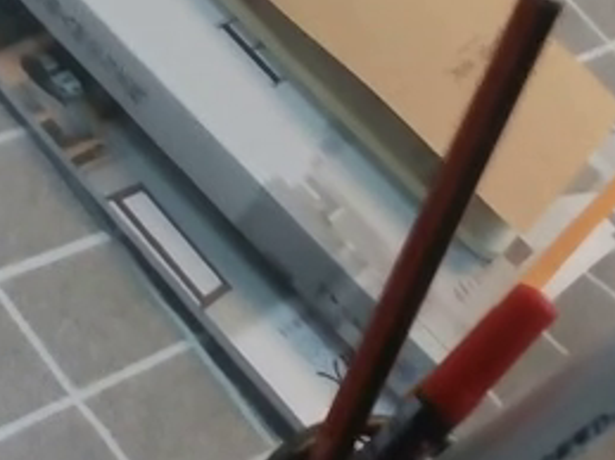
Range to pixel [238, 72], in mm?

Maybe 446 millimetres.

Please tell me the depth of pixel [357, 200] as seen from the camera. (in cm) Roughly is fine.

I'd say 44 centimetres.

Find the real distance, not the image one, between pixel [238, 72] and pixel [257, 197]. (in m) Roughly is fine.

Close to 0.05 metres.

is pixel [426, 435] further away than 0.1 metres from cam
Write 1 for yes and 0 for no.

1

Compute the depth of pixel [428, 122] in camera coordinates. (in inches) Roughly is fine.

I'd say 18 inches.

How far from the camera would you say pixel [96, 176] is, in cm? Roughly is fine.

The camera is 40 centimetres from pixel [96, 176].

